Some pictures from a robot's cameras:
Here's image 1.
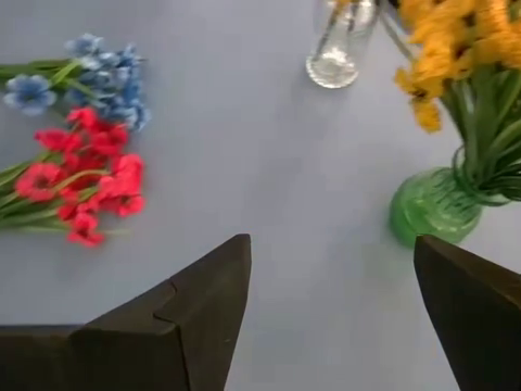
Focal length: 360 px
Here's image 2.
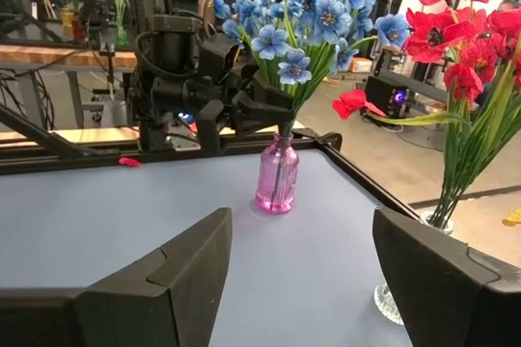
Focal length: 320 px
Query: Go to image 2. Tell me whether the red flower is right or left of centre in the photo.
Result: right
